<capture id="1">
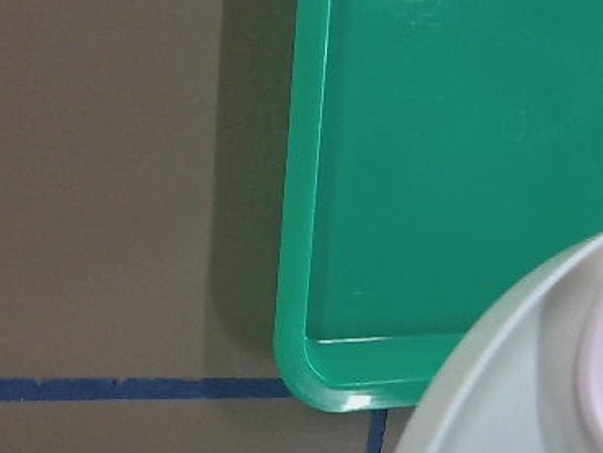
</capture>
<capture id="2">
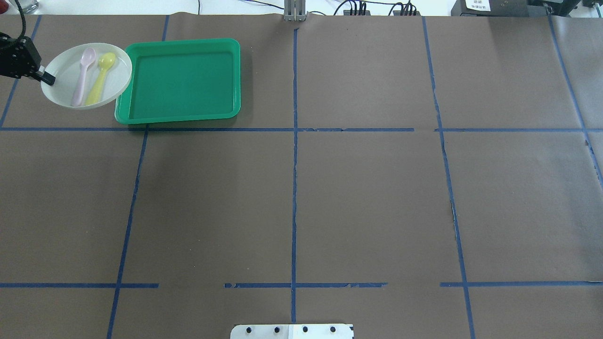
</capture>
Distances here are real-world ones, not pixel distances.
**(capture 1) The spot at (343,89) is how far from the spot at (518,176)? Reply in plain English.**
The spot at (343,89) lies at a distance from the spot at (518,176) of about 4.3 in.

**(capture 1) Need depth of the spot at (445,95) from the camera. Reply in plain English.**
The depth at the spot at (445,95) is 14.4 in.

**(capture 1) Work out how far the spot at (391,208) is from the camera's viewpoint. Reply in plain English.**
The distance between the lens and the spot at (391,208) is 14.2 in.

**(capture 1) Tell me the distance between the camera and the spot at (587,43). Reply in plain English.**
From the lens, the spot at (587,43) is about 15.5 in away.

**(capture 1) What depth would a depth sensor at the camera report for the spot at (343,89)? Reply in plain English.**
The spot at (343,89) lies at roughly 13.5 in from the camera.

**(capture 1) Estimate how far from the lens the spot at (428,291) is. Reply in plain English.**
The depth of the spot at (428,291) is 14.9 in.

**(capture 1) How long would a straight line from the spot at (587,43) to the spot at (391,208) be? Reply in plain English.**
The distance separating the spot at (587,43) and the spot at (391,208) is roughly 5.4 in.

